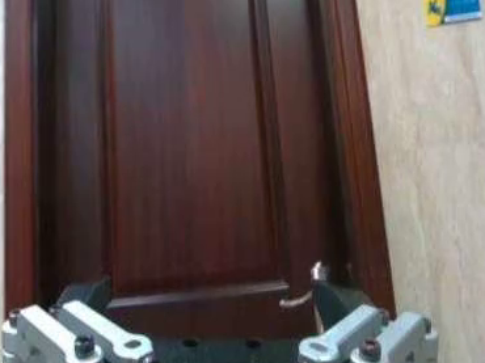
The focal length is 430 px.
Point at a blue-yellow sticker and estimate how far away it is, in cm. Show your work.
Position in the image: (454, 5)
Endpoints: (425, 10), (480, 2)
Span in the image = sqrt((480 - 425)**2 + (10 - 2)**2) = 56 px
Actual span ~ 12.2 cm
Distance from the camera = focal length * actual span / span in the image = 430 * 12.2 / 56 = 93.7 cm
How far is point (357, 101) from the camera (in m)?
0.931
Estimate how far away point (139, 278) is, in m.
1.024
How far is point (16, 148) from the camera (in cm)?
96.7
